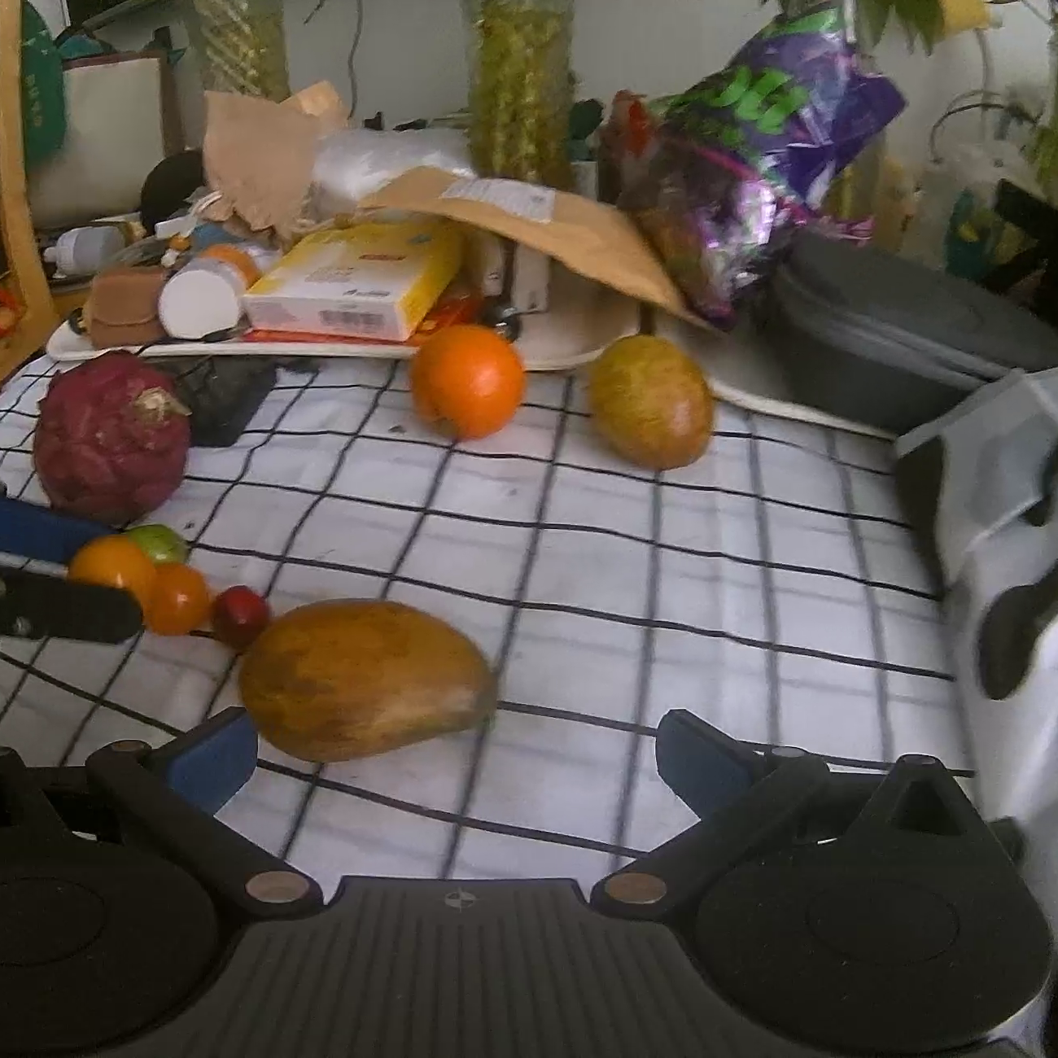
Question: Rotating the image by a half turn, which half holds the brown mango, left or right? Return JSON.
Answer: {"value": "right"}

Question: Sweeping your eyes across from the left edge, would the purple bag located at (752, 163) be seen before or after the midpoint? Return JSON.
Answer: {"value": "after"}

Question: Trimming one side off the image so that the brown mango is cut out, which side goes, the right or left? Return JSON.
Answer: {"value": "left"}

